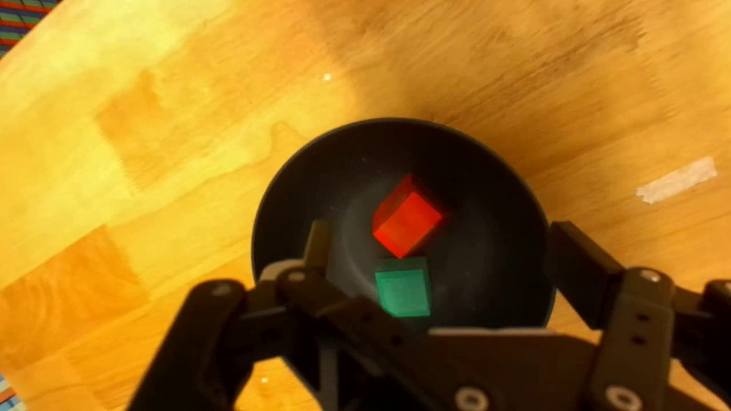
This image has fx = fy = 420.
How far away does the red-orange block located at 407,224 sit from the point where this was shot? ~24.3 cm.
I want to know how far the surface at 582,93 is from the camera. ~23.9 cm.
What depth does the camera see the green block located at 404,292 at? ~27.0 cm.
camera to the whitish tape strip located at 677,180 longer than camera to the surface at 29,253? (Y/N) N.
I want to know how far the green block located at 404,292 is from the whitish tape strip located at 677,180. ~17.1 cm.
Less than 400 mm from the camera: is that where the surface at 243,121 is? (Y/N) Y.
